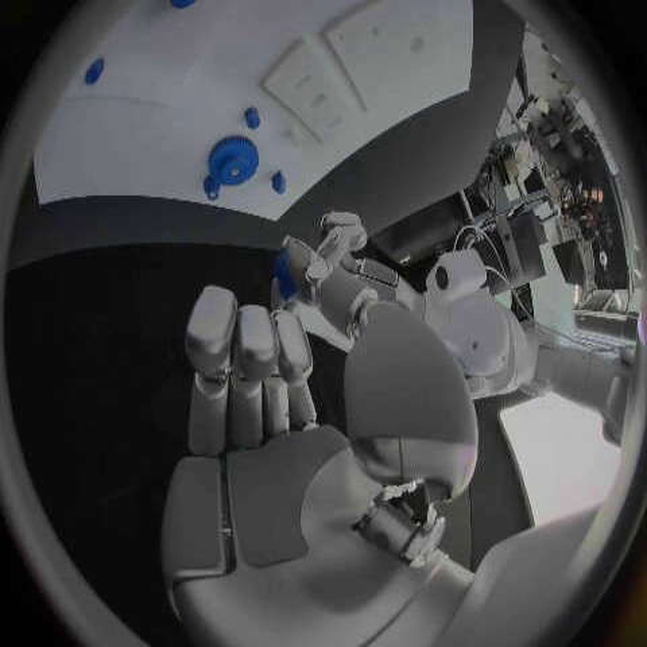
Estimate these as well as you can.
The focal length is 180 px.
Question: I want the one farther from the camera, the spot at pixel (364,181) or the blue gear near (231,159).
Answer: the spot at pixel (364,181)

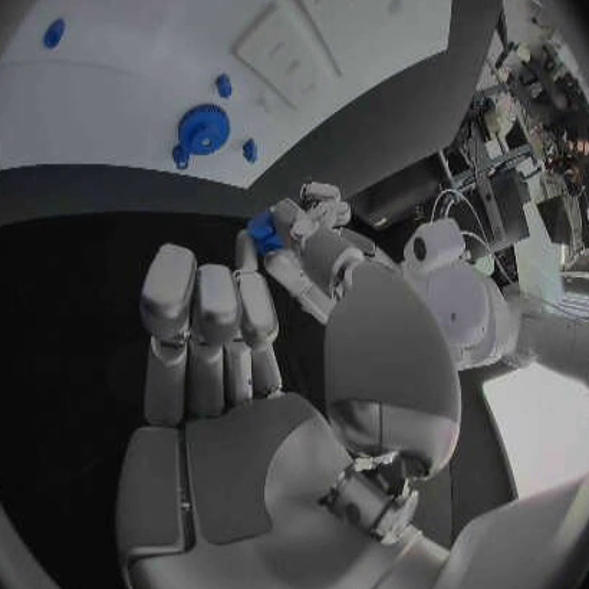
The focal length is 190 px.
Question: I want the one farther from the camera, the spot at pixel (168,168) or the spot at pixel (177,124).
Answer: the spot at pixel (168,168)

